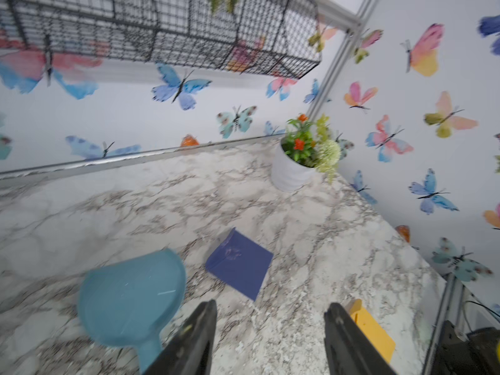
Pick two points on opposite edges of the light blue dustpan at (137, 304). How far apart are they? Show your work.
Real size: about 14.1 cm
Edge pixels: (83, 282), (171, 318)
Size in the image = sqrt((171 - 83)^2 + (318 - 282)^2) = 95 px
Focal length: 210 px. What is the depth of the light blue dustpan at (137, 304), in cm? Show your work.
Depth = focal length * real size / size in the image = 210 * 14.1 / 95 = 31.2 cm
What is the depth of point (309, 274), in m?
0.484
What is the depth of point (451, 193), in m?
0.649
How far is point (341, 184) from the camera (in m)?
0.777
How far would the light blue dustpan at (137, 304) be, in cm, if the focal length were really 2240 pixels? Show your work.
Depth = focal length * real size / size in the image = 2240 * 14.1 / 95 = 332.5 cm
